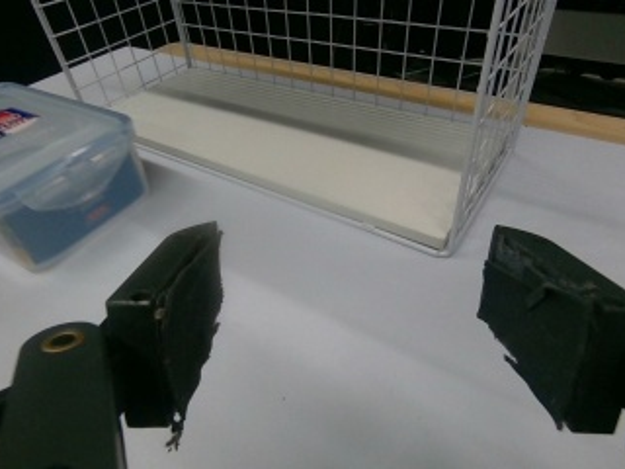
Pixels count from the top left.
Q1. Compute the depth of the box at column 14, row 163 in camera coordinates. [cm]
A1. 28.2 centimetres.

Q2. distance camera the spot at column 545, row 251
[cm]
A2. 8.3 centimetres.

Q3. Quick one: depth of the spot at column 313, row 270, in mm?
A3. 285 millimetres.

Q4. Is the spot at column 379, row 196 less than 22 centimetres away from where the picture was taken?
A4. No.

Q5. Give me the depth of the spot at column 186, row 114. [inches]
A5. 17.3 inches.

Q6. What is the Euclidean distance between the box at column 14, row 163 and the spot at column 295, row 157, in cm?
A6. 20.5 centimetres.

